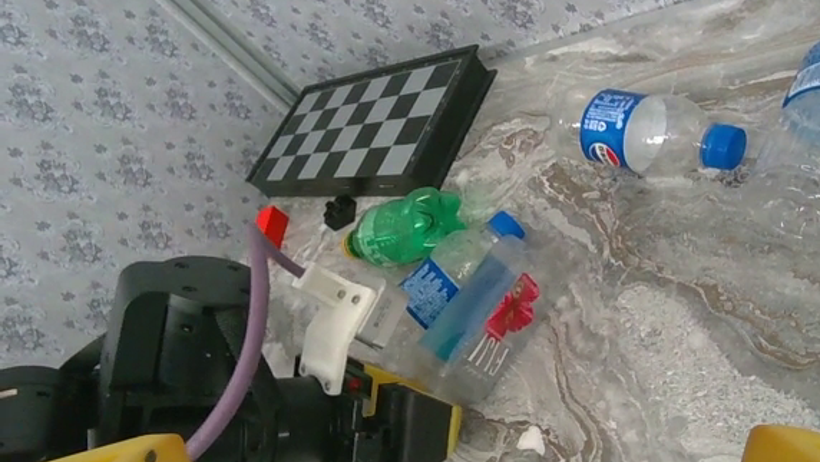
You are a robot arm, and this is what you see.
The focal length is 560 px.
Of the two ends of the x-interval covering the yellow-capped green bottle at [396, 231] and the round blue cap at [724, 141], which, left or right, is set by the round blue cap at [724, 141]? Right.
Counting sideways only, which of the round blue cap at [724, 141] or the yellow-capped green bottle at [396, 231] sits farther from the right side of the frame? The yellow-capped green bottle.
